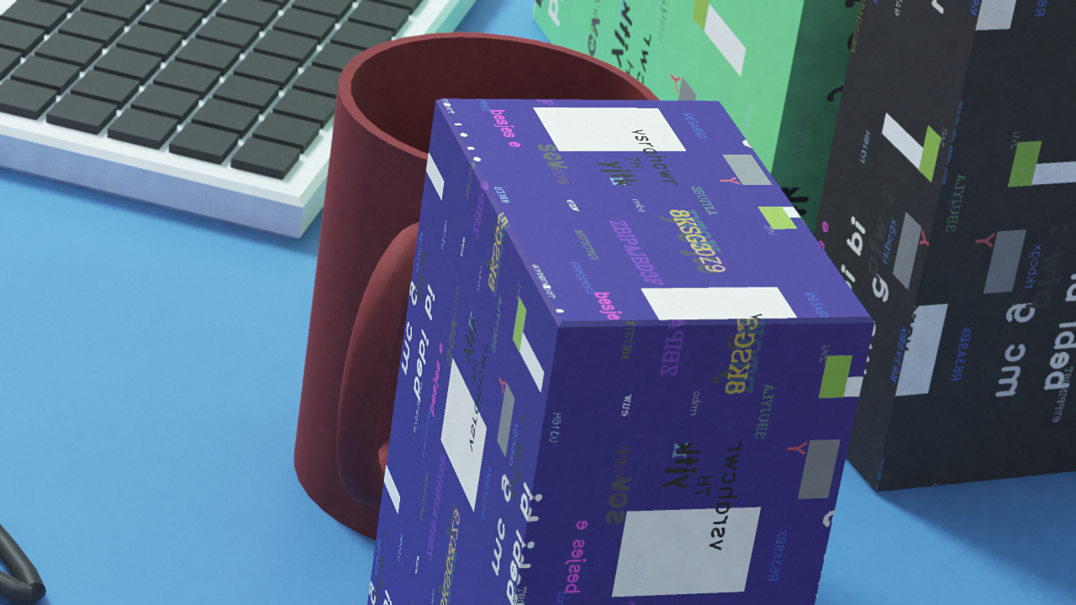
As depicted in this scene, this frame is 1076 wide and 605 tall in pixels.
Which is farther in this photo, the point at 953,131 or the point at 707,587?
the point at 953,131

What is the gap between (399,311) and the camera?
2.493 ft

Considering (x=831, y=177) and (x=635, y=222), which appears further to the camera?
(x=831, y=177)

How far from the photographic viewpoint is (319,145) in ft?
3.215

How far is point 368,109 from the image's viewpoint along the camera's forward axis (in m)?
0.827

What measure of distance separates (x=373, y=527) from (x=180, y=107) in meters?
0.208

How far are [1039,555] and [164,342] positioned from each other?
0.240m

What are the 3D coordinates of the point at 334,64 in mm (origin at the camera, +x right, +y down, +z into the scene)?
(-63, -74, 1024)

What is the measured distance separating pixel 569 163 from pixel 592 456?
2.69 inches

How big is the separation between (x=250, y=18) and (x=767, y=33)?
0.194 meters

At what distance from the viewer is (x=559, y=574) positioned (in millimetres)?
613

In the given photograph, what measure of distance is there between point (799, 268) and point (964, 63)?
0.215m

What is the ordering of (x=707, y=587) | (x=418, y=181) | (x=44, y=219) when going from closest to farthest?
(x=707, y=587)
(x=418, y=181)
(x=44, y=219)

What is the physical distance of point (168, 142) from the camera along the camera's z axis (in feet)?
3.176

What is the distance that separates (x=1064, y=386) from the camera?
2.894ft

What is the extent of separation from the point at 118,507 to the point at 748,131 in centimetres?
22.8

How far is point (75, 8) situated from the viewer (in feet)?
3.414

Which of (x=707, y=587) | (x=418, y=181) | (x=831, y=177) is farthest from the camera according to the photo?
(x=831, y=177)

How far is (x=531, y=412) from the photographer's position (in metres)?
0.601

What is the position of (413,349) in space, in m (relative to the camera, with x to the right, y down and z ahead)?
(-0.026, 0.010, 0.679)

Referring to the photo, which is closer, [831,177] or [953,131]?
[953,131]

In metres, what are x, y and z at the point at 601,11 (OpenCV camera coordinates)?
(0.020, -0.093, 1.055)

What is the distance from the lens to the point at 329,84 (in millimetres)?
1011
